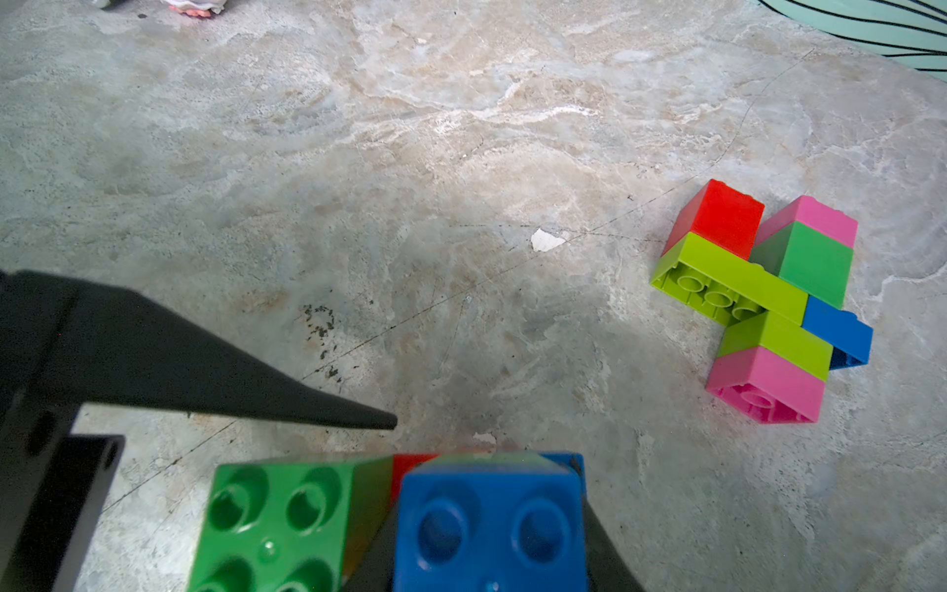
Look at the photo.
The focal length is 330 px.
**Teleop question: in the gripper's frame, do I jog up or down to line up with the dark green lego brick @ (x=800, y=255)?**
You'd move up.

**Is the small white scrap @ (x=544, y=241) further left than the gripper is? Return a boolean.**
False

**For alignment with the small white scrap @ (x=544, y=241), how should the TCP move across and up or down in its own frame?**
Go 4 cm right and 2 cm up.

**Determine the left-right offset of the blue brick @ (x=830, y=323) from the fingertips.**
About 18 cm right.

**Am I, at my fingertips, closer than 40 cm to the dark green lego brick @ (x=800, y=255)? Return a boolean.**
True

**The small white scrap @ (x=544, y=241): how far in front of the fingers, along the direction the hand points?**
14 cm in the pointing direction.

